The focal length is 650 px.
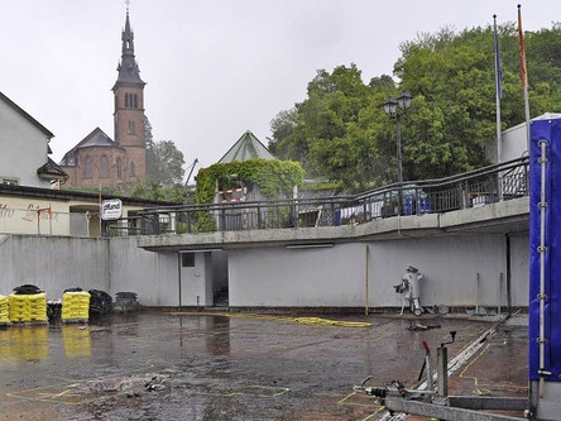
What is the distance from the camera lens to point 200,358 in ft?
43.2

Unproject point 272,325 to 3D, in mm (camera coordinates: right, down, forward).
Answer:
(-261, 3582, 20304)

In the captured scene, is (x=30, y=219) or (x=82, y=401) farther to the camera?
(x=30, y=219)

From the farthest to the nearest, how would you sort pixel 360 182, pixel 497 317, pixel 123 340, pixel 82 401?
pixel 360 182 > pixel 497 317 > pixel 123 340 > pixel 82 401

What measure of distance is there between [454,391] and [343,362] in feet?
11.1

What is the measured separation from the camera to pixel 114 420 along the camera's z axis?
7.76 meters

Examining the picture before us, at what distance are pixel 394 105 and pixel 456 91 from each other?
34.6 feet

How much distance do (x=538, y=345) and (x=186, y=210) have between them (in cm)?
2315

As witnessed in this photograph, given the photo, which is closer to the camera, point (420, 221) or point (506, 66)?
point (420, 221)

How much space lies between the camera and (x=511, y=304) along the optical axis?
21.1 meters

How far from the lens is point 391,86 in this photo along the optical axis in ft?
178

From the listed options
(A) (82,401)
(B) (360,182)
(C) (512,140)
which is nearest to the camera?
(A) (82,401)

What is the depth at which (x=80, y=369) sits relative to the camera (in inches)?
463

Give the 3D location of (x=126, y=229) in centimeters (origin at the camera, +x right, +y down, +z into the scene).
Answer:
(-739, 91, 3094)

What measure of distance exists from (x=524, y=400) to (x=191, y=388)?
5.87 meters

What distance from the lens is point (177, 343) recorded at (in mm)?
15966

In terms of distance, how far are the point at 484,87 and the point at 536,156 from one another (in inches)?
1126

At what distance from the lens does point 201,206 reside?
26.3 meters

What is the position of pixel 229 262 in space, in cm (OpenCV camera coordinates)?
(-212, 214, 2687)

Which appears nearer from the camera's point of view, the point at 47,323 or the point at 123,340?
the point at 123,340

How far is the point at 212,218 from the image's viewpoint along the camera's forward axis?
2706 cm

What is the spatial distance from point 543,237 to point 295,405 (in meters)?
5.03

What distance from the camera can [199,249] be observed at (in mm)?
26546
